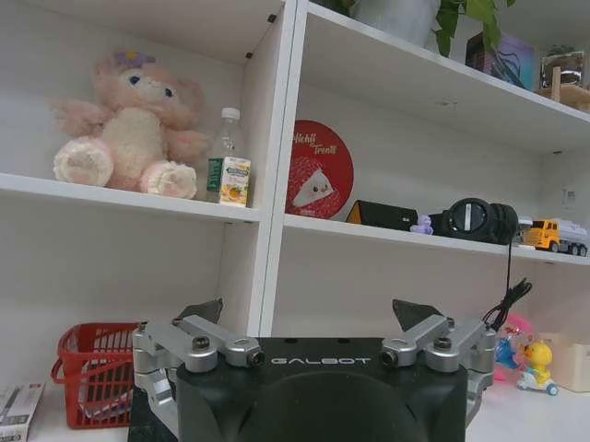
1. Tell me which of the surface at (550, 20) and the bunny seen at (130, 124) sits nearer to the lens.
bunny seen at (130, 124)
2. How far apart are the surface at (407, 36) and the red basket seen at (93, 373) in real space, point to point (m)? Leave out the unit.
0.776
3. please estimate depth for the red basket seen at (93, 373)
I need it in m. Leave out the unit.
0.505
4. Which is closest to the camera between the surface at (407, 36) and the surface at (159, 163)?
surface at (159, 163)
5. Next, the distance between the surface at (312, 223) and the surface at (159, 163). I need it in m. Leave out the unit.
0.250
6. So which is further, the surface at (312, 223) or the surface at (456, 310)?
surface at (456, 310)
